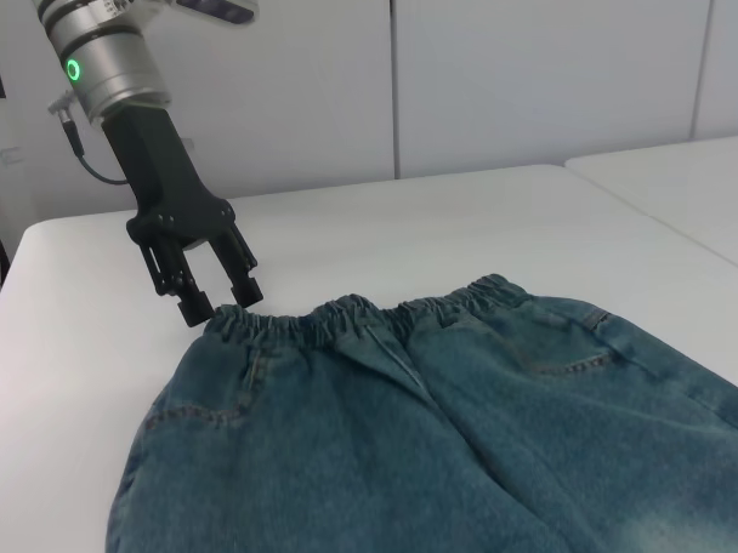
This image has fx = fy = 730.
What distance separates the surface at column 639, row 234 from the camera?
=> 0.679 meters
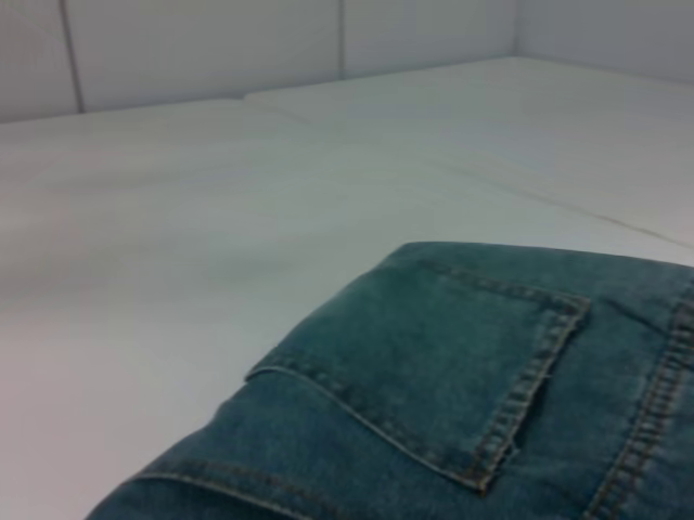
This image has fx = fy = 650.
What distance separates the surface at column 115, row 115 from the camera?
=> 0.780 meters
